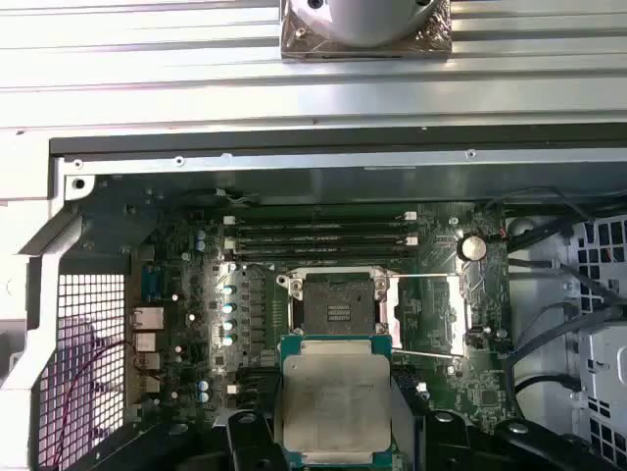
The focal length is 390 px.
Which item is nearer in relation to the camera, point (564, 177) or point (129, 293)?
point (564, 177)

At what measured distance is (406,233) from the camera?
0.321 m

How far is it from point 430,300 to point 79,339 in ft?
0.842

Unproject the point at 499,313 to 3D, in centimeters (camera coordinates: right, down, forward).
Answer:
(15.6, 6.1, 32.1)

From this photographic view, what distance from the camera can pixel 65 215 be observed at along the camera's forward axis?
0.194m

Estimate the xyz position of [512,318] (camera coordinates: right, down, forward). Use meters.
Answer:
(0.174, 0.068, 0.333)

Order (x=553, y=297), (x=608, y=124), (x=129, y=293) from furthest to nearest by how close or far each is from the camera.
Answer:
(x=553, y=297), (x=129, y=293), (x=608, y=124)

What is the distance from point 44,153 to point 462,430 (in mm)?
212

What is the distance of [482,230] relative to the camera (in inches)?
12.86

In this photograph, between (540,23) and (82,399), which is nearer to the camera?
(82,399)

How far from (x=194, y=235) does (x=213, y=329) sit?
80 mm

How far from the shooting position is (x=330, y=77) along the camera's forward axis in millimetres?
365

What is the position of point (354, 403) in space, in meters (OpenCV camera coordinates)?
(0.017, 0.066, 0.156)

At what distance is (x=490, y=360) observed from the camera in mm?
318

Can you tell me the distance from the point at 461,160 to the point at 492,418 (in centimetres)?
23.8

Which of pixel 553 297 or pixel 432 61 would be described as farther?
pixel 432 61

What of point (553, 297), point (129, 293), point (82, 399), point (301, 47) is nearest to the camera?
point (82, 399)

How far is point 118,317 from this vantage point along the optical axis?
0.282 metres

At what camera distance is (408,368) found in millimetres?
314

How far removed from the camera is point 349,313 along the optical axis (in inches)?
12.61

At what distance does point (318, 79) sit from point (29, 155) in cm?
25.4

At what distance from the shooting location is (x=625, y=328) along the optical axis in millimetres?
238

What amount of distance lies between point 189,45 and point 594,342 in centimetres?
40.8
